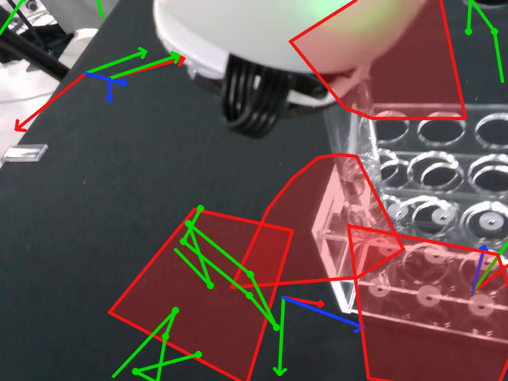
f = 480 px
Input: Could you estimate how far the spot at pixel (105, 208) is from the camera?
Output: 36.0 centimetres
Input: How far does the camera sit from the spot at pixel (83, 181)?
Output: 38.8 centimetres
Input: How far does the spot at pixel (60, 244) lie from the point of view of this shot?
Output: 35.1 centimetres
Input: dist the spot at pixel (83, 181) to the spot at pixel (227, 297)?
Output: 17.5 centimetres
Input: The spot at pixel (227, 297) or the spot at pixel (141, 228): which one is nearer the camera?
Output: The spot at pixel (227, 297)
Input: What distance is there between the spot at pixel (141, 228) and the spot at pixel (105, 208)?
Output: 4.2 centimetres
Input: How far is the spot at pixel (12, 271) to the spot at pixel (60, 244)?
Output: 3.8 centimetres
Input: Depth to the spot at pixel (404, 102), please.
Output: 33.8 centimetres
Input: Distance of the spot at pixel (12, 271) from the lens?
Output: 34.8 centimetres
